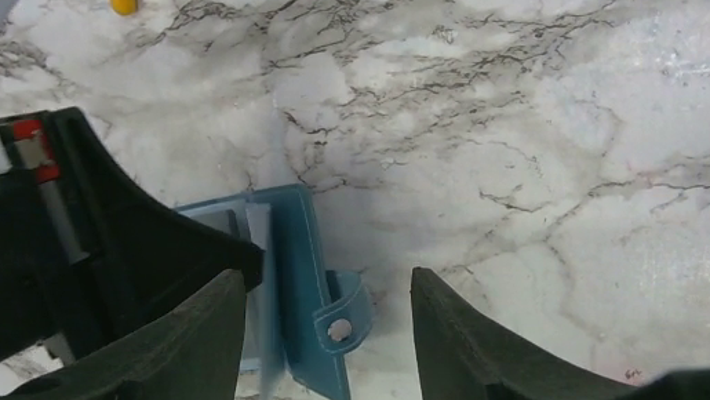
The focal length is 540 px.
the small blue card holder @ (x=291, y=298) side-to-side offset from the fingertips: 23 mm to the left.
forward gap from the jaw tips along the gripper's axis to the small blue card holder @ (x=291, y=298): 68 mm.
